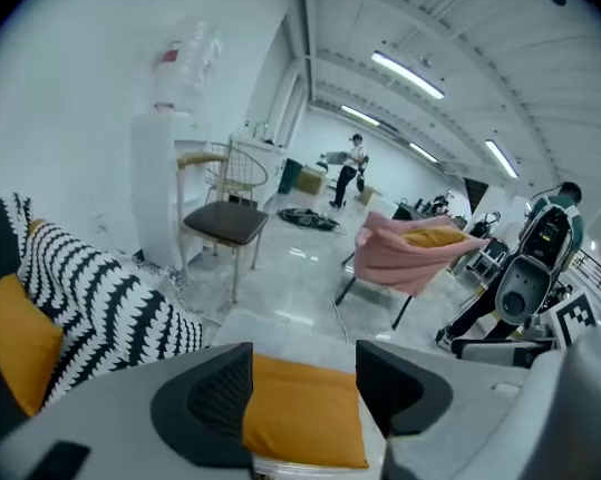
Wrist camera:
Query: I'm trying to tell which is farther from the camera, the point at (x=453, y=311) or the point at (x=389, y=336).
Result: It would be the point at (x=453, y=311).
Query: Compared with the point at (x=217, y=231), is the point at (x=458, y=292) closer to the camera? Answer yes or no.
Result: no
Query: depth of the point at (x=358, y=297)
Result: Roughly 1.33 m.
